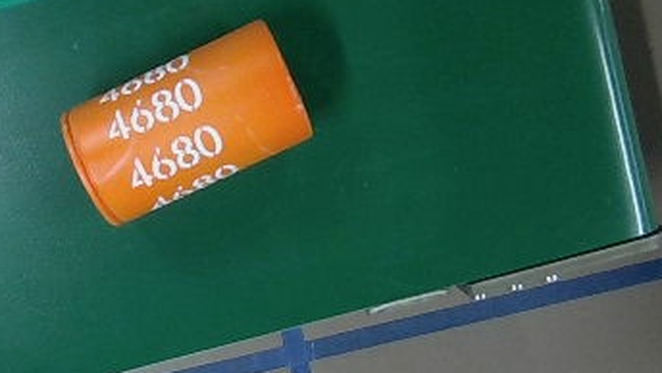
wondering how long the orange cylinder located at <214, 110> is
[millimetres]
80 millimetres

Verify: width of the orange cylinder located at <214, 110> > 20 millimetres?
yes

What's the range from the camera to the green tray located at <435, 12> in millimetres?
334 millimetres

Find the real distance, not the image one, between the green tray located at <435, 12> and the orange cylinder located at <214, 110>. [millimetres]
97 millimetres

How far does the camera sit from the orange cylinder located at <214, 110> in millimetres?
304 millimetres

